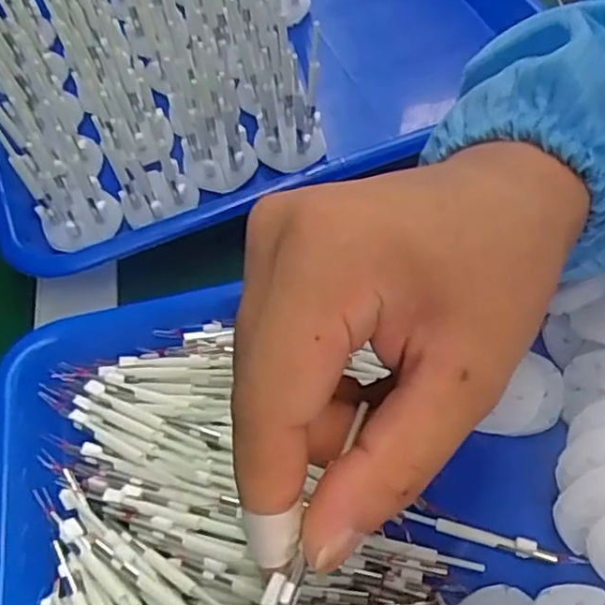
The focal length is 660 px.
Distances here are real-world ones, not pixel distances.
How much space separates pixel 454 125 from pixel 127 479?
7.29 inches

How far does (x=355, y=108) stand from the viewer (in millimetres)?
397

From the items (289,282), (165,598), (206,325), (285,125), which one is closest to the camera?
(289,282)

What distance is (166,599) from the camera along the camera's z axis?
9.32 inches

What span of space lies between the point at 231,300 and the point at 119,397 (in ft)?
0.206

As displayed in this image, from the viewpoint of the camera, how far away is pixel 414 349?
0.170 m

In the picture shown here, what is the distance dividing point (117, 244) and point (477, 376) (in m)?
0.209

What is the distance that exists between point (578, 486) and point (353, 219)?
0.149 metres

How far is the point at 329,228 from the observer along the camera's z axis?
0.152 meters

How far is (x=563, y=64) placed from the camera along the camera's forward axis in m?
0.207

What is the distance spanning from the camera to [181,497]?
0.261 m

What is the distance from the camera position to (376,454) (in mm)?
160

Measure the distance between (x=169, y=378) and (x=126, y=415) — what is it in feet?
0.075

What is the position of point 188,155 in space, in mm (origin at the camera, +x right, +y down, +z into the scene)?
(-59, -77, 360)

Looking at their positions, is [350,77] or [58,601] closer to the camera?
[58,601]

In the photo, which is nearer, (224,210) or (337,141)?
(224,210)

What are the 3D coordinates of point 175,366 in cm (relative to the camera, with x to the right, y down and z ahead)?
(-5.4, 2.8, 28.9)

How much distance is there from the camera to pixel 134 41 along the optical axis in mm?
429

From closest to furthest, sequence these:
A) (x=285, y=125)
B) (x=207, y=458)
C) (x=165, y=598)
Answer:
(x=165, y=598)
(x=207, y=458)
(x=285, y=125)

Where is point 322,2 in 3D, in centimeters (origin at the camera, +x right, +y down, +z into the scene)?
(1.5, -19.8, 44.5)

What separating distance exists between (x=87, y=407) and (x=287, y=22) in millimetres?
287

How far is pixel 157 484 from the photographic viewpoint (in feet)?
0.864

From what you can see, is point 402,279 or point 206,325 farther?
point 206,325
